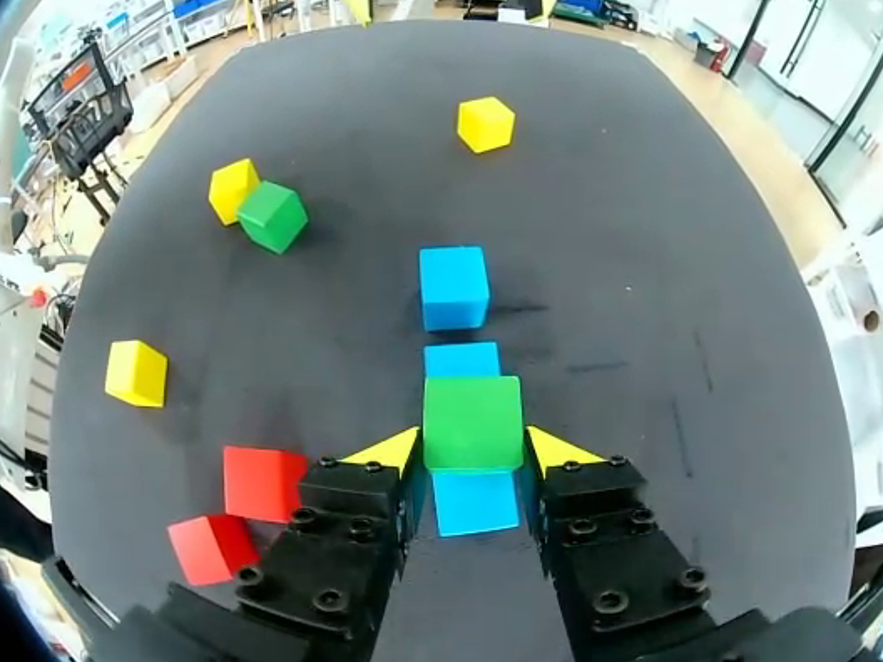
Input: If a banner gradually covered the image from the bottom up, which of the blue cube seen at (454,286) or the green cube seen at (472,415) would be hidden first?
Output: The green cube
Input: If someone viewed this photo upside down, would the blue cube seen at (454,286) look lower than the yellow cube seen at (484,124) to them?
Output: No
